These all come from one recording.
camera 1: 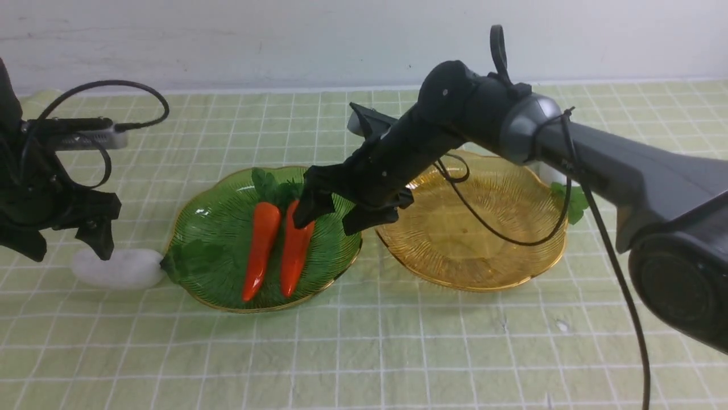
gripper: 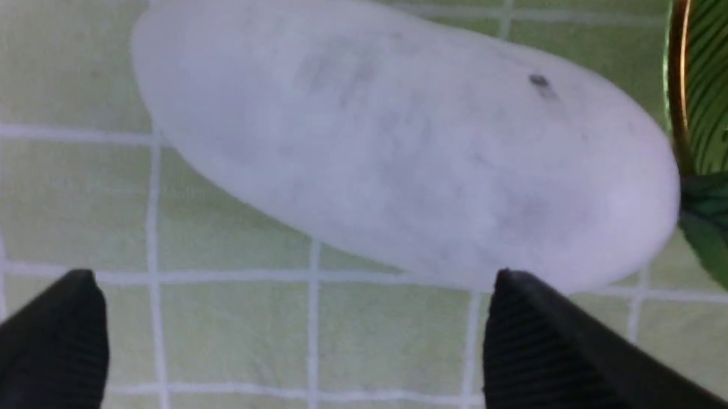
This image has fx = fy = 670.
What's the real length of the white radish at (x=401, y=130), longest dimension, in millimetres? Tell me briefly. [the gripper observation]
Looks like 126 millimeters.
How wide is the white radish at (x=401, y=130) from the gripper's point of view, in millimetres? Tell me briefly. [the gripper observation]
54 millimeters or so.
